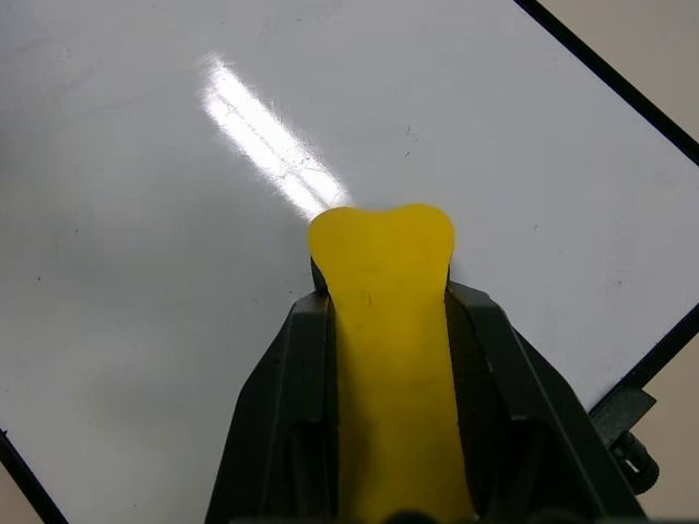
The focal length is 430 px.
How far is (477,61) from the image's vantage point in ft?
0.410

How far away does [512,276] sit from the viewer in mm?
111

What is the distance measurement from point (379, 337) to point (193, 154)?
0.244ft

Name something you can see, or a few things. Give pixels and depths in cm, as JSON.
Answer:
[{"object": "eraser", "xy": [381, 294], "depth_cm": 9.4}]

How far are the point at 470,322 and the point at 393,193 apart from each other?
50 mm

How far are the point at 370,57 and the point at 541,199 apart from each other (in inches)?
2.51

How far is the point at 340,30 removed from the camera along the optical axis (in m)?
0.128

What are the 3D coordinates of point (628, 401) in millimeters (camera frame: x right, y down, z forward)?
(68, 33, 101)

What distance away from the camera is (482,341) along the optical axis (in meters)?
0.073

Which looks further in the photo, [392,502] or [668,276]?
[668,276]

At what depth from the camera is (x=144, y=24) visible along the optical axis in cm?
12.8

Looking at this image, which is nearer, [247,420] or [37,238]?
[247,420]

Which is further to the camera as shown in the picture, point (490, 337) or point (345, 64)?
point (345, 64)

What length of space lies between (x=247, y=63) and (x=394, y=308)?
0.086 metres

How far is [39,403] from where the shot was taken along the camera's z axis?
103 millimetres

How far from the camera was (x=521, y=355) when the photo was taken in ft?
0.233

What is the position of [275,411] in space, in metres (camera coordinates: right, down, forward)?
(-0.010, 0.022, 0.064)

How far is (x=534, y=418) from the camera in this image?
61 mm
